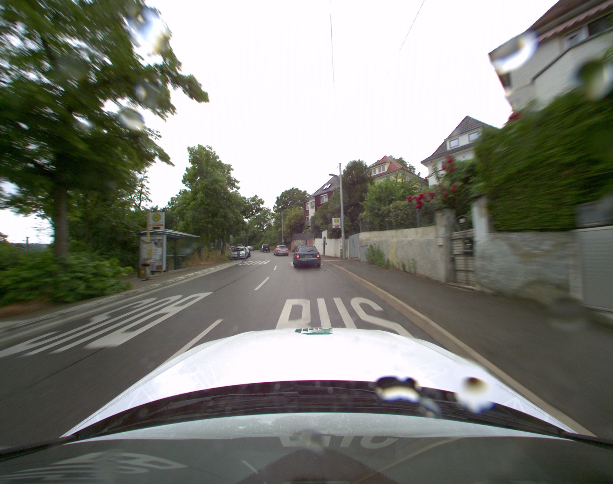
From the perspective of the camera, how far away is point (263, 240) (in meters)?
72.3

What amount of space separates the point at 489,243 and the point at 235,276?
10300 millimetres

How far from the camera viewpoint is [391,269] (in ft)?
36.1

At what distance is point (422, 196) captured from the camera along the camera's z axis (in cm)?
749

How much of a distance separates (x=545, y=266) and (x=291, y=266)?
43.1 ft

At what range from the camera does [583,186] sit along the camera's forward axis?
12.9ft

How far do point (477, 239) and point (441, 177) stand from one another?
9.89 ft

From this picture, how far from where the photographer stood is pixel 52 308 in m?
6.05

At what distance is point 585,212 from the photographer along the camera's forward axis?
3.74 m

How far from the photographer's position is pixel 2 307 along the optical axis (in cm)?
597

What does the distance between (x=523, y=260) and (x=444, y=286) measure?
2354mm

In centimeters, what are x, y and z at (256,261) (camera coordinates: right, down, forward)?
(-517, 193, 2171)

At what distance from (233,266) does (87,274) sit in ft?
34.1

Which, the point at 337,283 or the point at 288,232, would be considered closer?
the point at 337,283

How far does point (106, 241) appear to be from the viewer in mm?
16613

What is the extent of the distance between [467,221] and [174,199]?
28.5 m

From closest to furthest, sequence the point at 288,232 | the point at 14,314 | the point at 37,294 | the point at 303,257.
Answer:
the point at 14,314 → the point at 37,294 → the point at 303,257 → the point at 288,232

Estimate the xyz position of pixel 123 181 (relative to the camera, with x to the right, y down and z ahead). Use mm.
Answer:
(-7406, -2315, 9065)

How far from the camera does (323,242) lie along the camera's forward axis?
1176 inches

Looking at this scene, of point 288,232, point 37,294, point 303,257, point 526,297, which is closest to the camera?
point 526,297

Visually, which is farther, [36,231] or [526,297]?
[36,231]

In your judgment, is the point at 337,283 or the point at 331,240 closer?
the point at 337,283

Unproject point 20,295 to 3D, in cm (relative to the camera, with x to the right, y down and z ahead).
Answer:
(-804, 150, 636)
